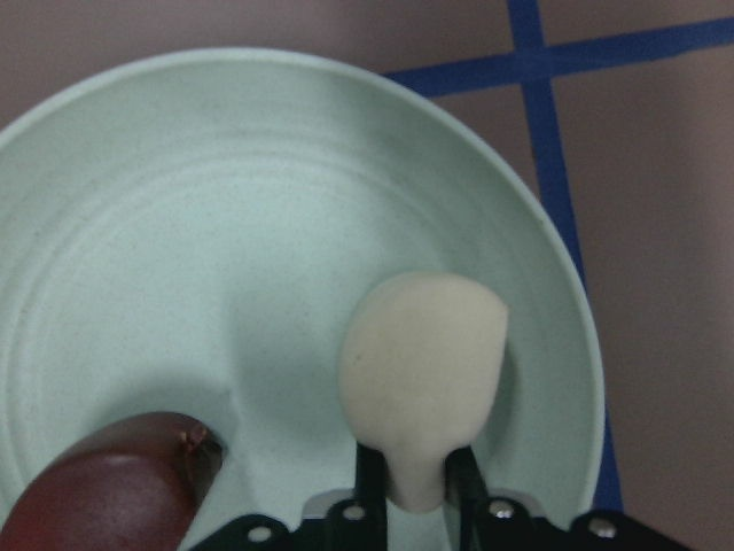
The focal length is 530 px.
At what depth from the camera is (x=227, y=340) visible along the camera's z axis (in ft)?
0.54

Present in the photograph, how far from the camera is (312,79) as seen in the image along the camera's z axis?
0.472 ft

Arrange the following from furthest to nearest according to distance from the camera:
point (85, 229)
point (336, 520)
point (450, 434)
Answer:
point (85, 229), point (450, 434), point (336, 520)

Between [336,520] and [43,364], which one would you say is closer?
[336,520]

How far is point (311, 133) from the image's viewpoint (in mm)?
157

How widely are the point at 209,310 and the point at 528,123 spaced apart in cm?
11.7

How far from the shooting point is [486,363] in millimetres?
138

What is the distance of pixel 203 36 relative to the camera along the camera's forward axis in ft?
0.53

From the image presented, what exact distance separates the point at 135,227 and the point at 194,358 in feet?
0.14

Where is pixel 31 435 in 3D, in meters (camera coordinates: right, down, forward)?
(-0.103, 0.049, 0.160)

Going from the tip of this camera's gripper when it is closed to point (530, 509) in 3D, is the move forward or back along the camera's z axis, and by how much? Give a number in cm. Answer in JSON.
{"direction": "back", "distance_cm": 4.2}

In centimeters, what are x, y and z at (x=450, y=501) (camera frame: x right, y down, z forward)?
(2.1, 6.0, 14.0)

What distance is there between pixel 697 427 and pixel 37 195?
21.9cm

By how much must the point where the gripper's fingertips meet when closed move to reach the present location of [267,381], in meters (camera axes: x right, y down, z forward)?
(-0.045, -0.025, 0.006)

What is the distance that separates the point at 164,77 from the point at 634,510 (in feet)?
0.65

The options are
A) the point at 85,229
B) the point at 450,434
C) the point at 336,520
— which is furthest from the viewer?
the point at 85,229

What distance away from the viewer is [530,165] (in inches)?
6.72

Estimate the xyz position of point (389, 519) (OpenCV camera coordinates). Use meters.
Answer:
(0.006, 0.079, 0.170)

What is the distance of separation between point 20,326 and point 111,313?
26mm

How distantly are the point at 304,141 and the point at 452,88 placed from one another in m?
0.05

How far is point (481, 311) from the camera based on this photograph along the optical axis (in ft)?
0.45

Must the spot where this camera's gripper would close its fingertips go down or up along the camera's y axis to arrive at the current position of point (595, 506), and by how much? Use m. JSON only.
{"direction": "down", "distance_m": 0.019}

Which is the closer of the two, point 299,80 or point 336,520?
point 336,520

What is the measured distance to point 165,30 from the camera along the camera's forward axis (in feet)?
0.53

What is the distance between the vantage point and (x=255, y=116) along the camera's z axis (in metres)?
0.15

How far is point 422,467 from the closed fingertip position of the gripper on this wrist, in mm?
23
